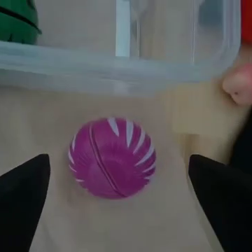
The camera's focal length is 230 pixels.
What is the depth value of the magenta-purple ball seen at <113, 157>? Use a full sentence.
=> As far as I can tell, the magenta-purple ball seen at <113, 157> is 134 mm from the camera.
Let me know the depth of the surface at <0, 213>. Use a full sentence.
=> From the lens, the surface at <0, 213> is about 61 mm away.
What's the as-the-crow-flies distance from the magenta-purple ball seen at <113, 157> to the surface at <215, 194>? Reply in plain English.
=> Straight-line distance, the magenta-purple ball seen at <113, 157> to the surface at <215, 194>: 61 mm.
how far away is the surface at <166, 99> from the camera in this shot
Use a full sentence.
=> Measured from the camera, the surface at <166, 99> is 197 mm away.
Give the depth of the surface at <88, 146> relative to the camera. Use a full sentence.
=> Along the camera's viewing axis, the surface at <88, 146> is 134 mm out.
